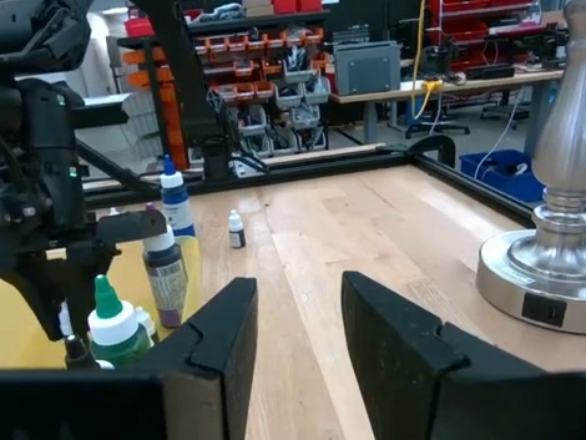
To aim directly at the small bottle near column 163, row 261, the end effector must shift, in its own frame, down.
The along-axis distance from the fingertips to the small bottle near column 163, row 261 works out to 0.222 meters.
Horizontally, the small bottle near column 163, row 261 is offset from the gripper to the left.
